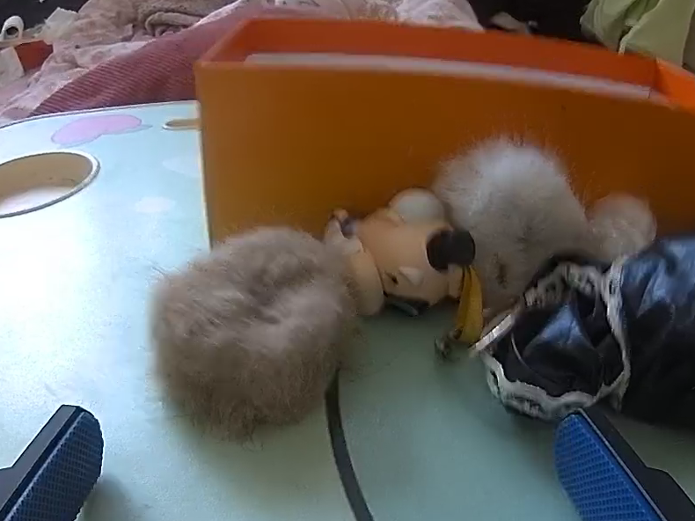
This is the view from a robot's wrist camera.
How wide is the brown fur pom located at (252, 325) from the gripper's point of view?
Around 5.2 cm.
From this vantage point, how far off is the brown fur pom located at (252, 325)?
Around 12.5 cm.
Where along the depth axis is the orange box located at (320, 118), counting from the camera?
Around 16.7 cm.
